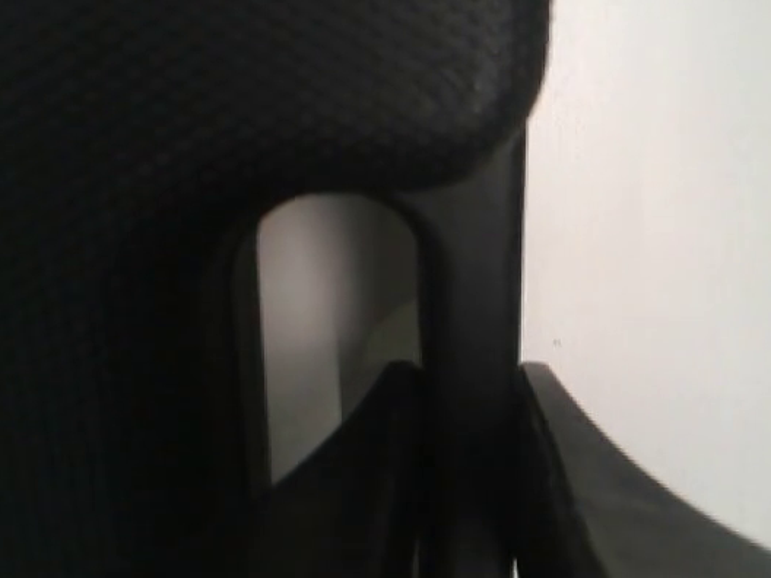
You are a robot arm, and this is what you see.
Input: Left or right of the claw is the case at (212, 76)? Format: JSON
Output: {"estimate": "left"}
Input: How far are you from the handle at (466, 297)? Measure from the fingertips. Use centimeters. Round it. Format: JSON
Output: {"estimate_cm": 4}
